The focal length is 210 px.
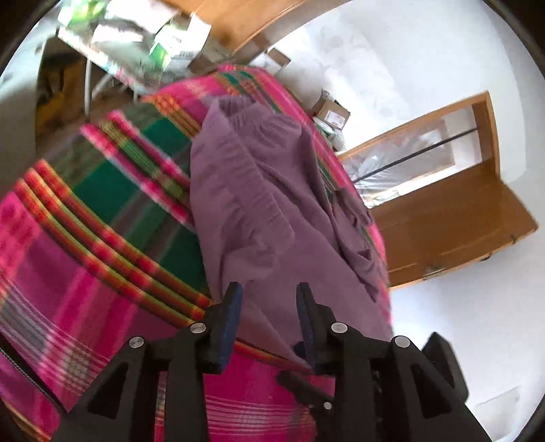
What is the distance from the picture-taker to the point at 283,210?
0.724 feet

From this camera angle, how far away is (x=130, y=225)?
115mm

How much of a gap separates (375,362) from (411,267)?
161.9cm

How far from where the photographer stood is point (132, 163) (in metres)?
0.125

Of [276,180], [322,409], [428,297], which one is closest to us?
[322,409]

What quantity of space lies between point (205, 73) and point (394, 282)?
64.42 inches

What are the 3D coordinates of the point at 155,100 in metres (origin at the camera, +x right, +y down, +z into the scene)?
(-0.115, -0.132, 0.152)

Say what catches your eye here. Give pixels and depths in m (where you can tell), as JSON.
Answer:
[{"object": "cluttered table", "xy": [136, 40]}, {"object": "purple garment", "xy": [258, 203], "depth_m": 0.147}, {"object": "low wooden cabinet", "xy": [453, 217]}]

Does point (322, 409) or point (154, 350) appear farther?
point (322, 409)

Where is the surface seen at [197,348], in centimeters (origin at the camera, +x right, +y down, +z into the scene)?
(-2.8, 4.3, 6.7)

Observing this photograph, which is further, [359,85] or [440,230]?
[440,230]

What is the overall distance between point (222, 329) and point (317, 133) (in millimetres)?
581

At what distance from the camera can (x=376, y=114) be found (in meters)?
1.183

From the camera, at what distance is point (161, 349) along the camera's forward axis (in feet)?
0.218

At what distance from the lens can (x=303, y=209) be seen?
25.0 centimetres

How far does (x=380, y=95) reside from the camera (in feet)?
3.504

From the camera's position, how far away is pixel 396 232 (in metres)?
1.657

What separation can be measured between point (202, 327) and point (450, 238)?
1.789 m
